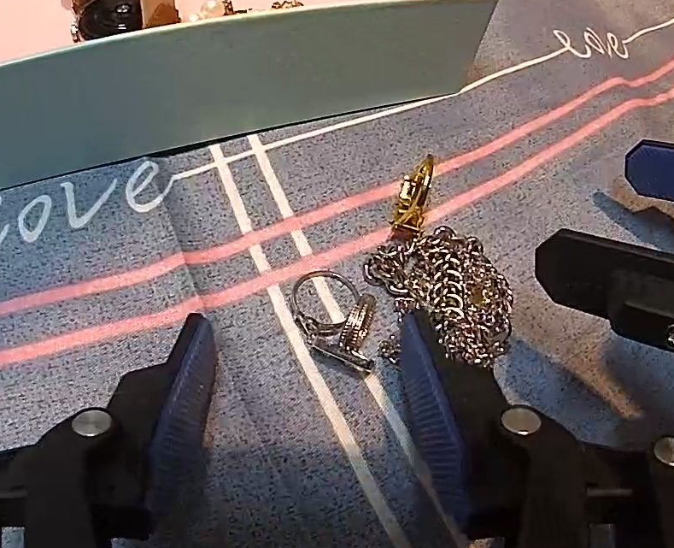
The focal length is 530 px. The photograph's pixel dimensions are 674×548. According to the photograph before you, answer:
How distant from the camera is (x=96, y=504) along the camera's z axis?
66 millimetres

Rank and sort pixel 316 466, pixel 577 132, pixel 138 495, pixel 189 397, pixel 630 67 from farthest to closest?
1. pixel 630 67
2. pixel 577 132
3. pixel 316 466
4. pixel 189 397
5. pixel 138 495

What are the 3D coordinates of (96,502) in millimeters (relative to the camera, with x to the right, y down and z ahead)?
(-34, 35, 66)

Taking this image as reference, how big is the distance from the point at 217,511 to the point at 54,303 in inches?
2.72

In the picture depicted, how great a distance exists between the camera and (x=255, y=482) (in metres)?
0.117

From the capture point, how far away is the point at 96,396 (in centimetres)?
11.9

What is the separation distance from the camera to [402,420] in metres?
0.131

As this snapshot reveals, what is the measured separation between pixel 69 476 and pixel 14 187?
0.371 ft

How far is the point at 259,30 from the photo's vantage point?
0.131 m

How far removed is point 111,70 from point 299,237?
0.072m

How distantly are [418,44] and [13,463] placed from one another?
6.44 inches

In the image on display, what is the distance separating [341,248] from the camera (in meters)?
0.155

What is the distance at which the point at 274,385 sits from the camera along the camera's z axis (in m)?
0.131

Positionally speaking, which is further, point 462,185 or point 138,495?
point 462,185

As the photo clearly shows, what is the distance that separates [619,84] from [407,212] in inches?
5.34

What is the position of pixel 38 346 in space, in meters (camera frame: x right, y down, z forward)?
(-0.077, 0.022, 0.120)

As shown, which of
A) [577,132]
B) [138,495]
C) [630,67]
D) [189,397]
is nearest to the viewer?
[138,495]

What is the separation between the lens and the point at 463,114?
0.189 m

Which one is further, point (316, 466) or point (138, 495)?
point (316, 466)

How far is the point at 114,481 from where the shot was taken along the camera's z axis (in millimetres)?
71

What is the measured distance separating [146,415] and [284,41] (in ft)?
0.352

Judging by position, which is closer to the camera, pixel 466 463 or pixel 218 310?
pixel 466 463

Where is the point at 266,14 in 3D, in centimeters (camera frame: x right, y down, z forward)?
(-1.9, -6.9, 12.8)
